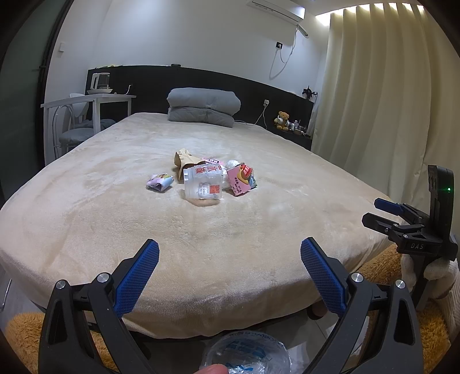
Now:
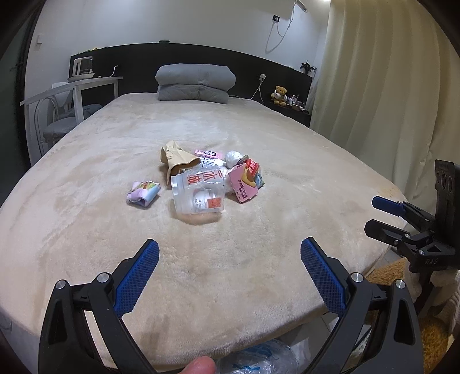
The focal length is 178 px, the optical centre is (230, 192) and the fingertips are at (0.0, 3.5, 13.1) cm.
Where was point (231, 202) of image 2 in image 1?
[228, 195]
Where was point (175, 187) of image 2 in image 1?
[186, 175]
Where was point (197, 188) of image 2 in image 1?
[202, 182]
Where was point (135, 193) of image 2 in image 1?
[154, 180]
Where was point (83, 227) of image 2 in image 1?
[110, 197]
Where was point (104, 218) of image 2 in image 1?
[128, 193]
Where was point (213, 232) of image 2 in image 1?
[212, 211]
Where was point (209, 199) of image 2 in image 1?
[210, 186]
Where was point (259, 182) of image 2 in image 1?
[252, 183]
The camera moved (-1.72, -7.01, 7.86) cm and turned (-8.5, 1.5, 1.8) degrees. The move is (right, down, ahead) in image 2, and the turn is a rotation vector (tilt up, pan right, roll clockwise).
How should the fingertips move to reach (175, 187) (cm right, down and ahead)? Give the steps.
Match in image 1: (186, 175)
Lens distortion: small
Without the rotation = (186, 175) rotated by (8.5, -1.5, -1.8) degrees = (179, 149)
Disparity in y = 149 - 187 = -38 px
Pixels from centre = 149 - 192 = -43 px
Depth = (focal length * move down - pixels from centre * move ahead) / disparity = (178 * (-7.01) - (-43) * 7.86) / (-38) = (-1247.78 - (-337.98)) / (-38) = -909.8 / (-38) = 23.9 cm
Right of the camera: about -7.8 cm
Down from the camera: about -0.6 cm
From the fingertips = (right, down, depth) - fingertips = (-7.8, -0.6, 23.9) - (0.0, 3.5, 13.1) = (-7.8, -4.1, 10.8) cm
Is that point where the fingertips would close? no
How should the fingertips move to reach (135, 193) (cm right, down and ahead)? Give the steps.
Match in image 1: (154, 180)
Lens distortion: large, but it mostly cancels out here
Without the rotation = (154, 180) rotated by (8.5, -1.5, -1.8) degrees = (146, 155)
Disparity in y = 155 - 193 = -38 px
Pixels from centre = 155 - 192 = -37 px
Depth = (focal length * move down - pixels from centre * move ahead) / disparity = (178 * (-7.01) - (-37) * 7.86) / (-38) = (-1247.78 - (-290.82)) / (-38) = -956.96 / (-38) = 25.2 cm
Right of the camera: about -15.1 cm
Down from the camera: about 0.2 cm
From the fingertips = (right, down, depth) - fingertips = (-15.1, 0.2, 25.2) - (0.0, 3.5, 13.1) = (-15.1, -3.3, 12.1) cm
Is that point where the fingertips would close? no
